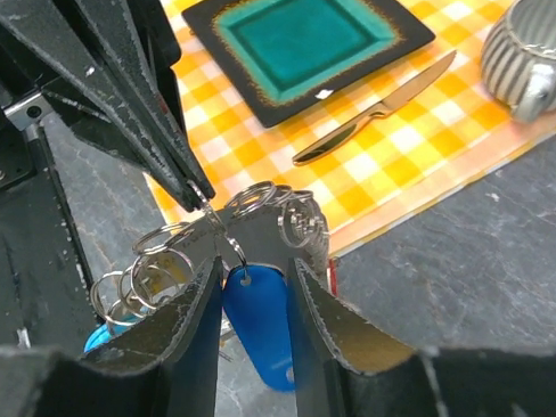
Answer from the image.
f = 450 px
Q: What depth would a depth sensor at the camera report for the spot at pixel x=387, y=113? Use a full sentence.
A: The camera's distance to the spot at pixel x=387, y=113 comes out to 44.4 centimeters.
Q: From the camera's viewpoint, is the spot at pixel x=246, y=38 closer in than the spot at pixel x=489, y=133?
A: nope
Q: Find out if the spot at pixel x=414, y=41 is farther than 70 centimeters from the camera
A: nope
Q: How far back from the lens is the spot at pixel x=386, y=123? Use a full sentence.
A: By my estimate, the spot at pixel x=386, y=123 is 43.9 centimeters from the camera.
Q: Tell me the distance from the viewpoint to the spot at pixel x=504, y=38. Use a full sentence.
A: The depth of the spot at pixel x=504, y=38 is 38.8 centimeters.
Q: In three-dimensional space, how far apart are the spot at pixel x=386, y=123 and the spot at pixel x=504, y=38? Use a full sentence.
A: Taking depth into account, the spot at pixel x=386, y=123 and the spot at pixel x=504, y=38 are 12.1 centimeters apart.
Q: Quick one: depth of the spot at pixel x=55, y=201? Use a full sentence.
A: The spot at pixel x=55, y=201 lies at roughly 44.3 centimeters from the camera.
